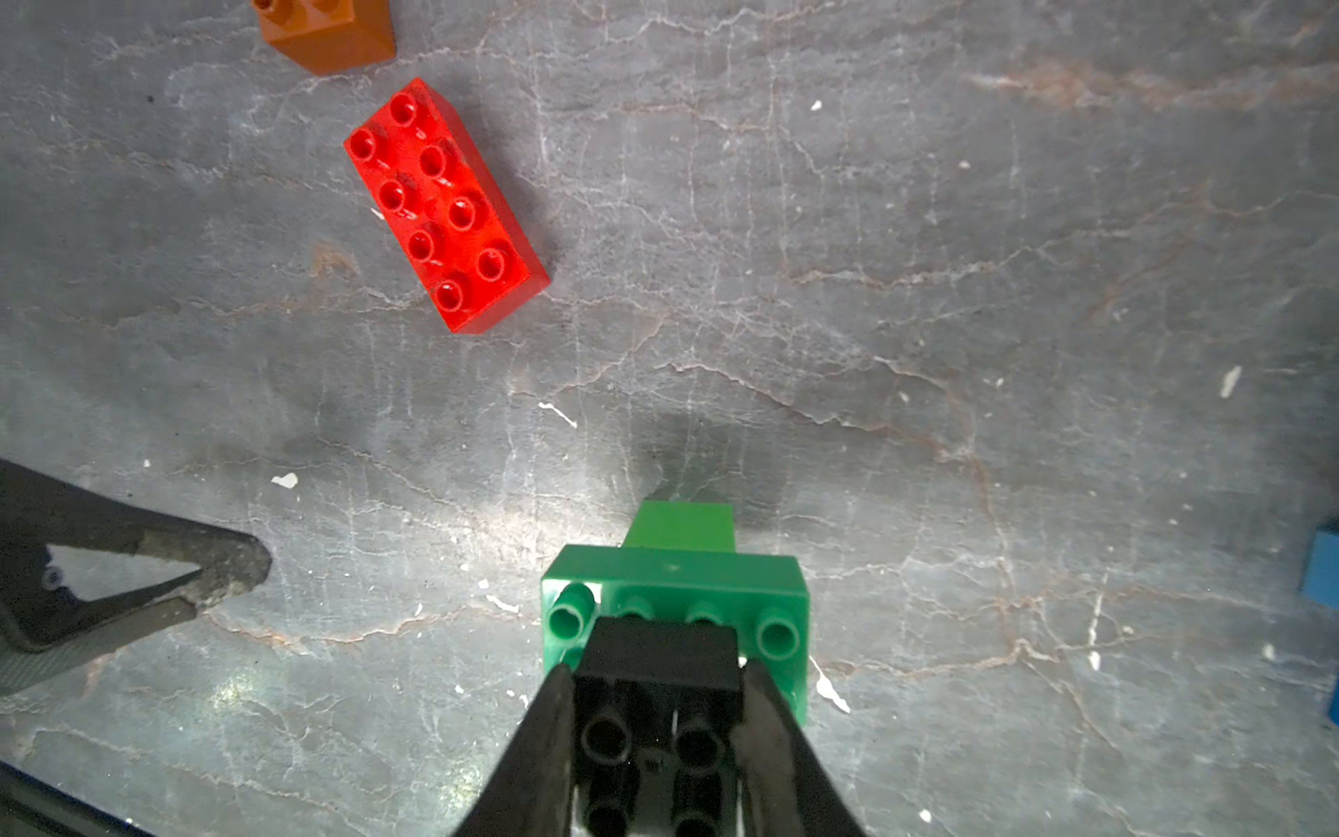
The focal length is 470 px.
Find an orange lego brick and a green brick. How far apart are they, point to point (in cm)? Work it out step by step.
Orange lego brick: at (332, 36), depth: about 14.4 cm
Green brick: at (634, 579), depth: about 11.2 cm
Offset in the image plane: about 17.4 cm
Depth offset = 14.4 - 11.2 = 3.2 cm
Straight-line distance = sqrt(offset in the image plane^2 + depth offset^2) = sqrt(17.4^2 + 3.2^2) = 17.7 cm
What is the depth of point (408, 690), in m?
0.193
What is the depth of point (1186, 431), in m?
0.142
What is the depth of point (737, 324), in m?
0.155
